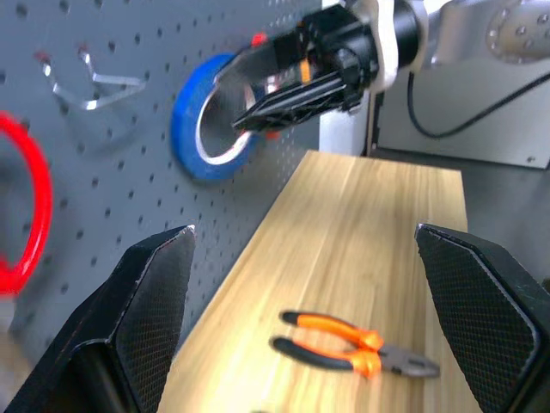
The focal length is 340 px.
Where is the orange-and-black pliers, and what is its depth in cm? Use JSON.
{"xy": [373, 356], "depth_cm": 30.8}
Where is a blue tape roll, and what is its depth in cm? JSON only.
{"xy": [199, 86], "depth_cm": 28.7}
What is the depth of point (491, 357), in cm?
6.8
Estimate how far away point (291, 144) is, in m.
0.610
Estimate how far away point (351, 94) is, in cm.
24.5
